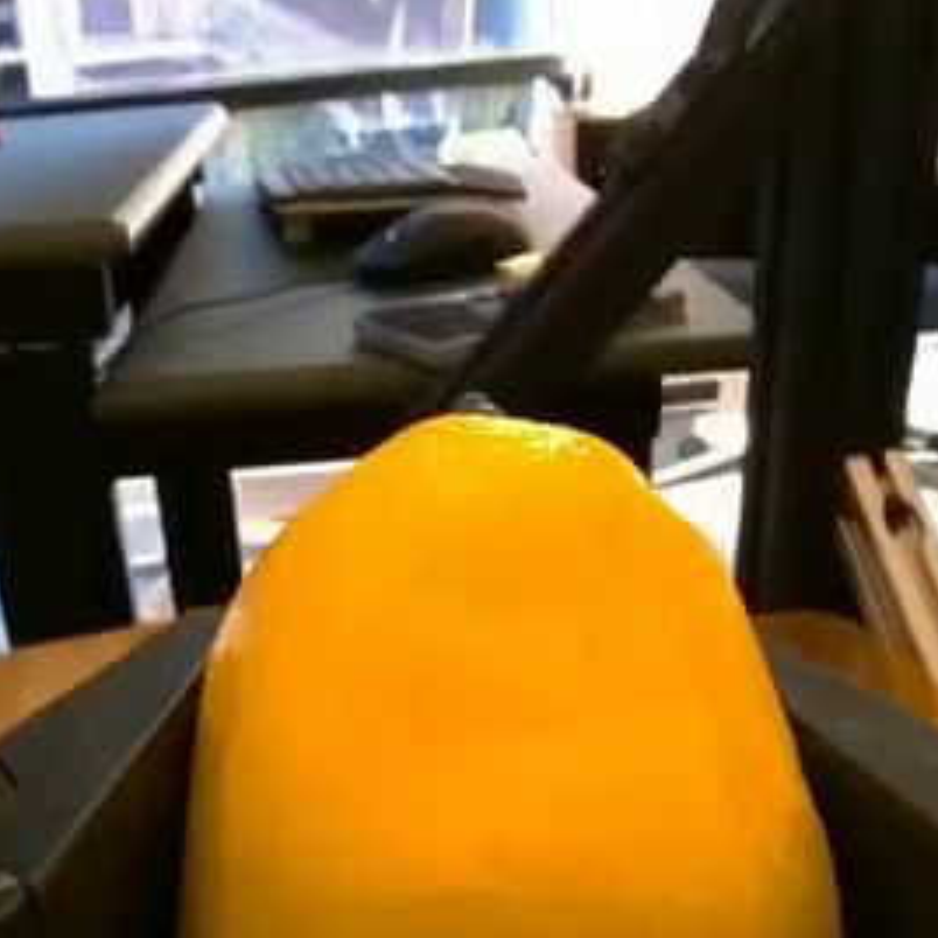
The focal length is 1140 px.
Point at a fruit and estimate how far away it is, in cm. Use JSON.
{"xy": [512, 887], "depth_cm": 6.6}
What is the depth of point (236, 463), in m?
0.564
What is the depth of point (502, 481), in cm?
8.1
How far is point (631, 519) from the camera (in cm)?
8.1
